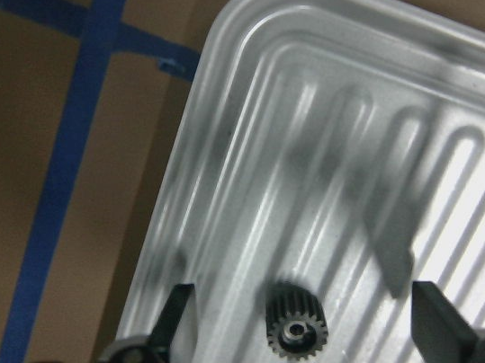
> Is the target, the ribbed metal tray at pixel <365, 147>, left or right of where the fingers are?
Right
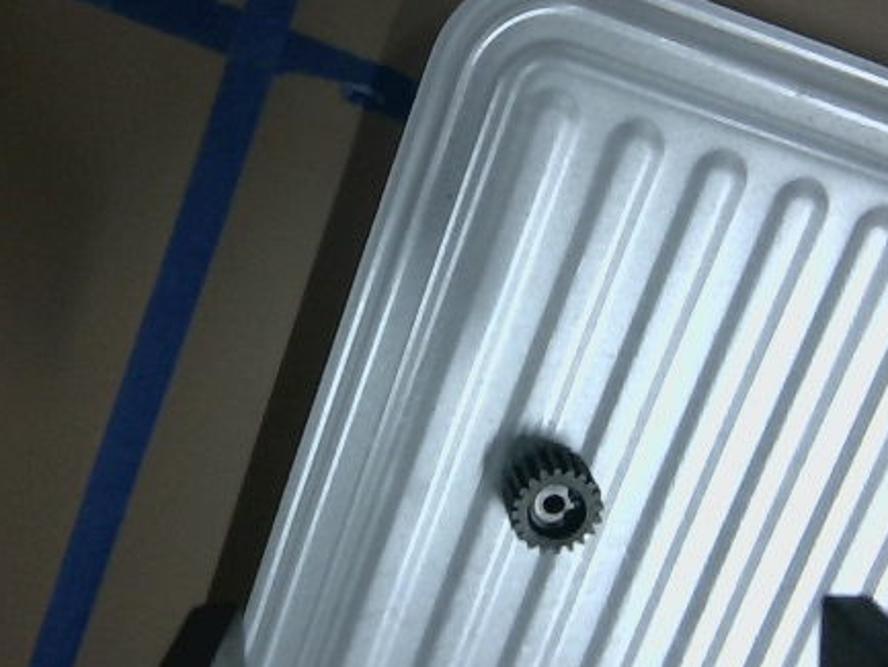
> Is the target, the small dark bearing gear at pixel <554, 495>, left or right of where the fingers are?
Right
